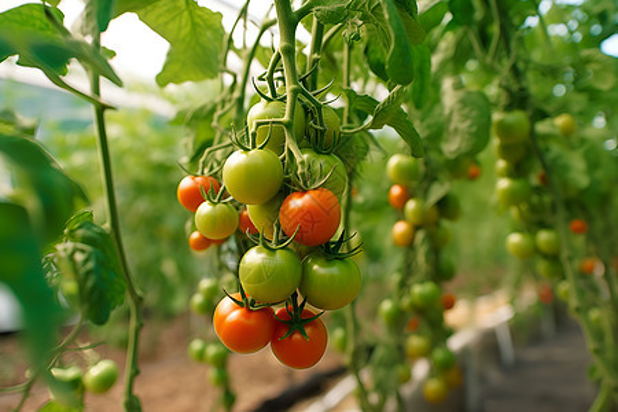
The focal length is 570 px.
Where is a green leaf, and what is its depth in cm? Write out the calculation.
Location: (91, 267)
Endpoints: (76, 216), (106, 320)
Span in the image = sqrt((106 - 76)**2 + (320 - 216)**2) = 108 px
Real span ~ 11.4 cm
Depth = focal length * real span / span in the image = 570 * 11.4 / 108 = 60.2 cm
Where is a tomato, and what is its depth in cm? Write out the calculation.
Location: (242, 326)
Endpoints: (214, 313), (271, 337)
Span in the image = sqrt((271 - 214)**2 + (337 - 313)**2) = 62 px
Real span ~ 5.7 cm
Depth = focal length * real span / span in the image = 570 * 5.7 / 62 = 52.4 cm
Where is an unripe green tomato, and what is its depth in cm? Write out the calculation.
Location: (511, 127)
Endpoints: (493, 125), (530, 127)
Span in the image = sqrt((530 - 493)**2 + (127 - 125)**2) = 37 px
Real span ~ 6.5 cm
Depth = focal length * real span / span in the image = 570 * 6.5 / 37 = 100.1 cm
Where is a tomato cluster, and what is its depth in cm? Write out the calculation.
Location: (283, 231)
Endpoints: (275, 355), (280, 99)
Span in the image = sqrt((280 - 275)**2 + (355 - 99)**2) = 256 px
Real span ~ 23.8 cm
Depth = focal length * real span / span in the image = 570 * 23.8 / 256 = 53.0 cm
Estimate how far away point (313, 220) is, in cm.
48.8
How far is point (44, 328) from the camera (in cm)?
30.8
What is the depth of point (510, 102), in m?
1.06
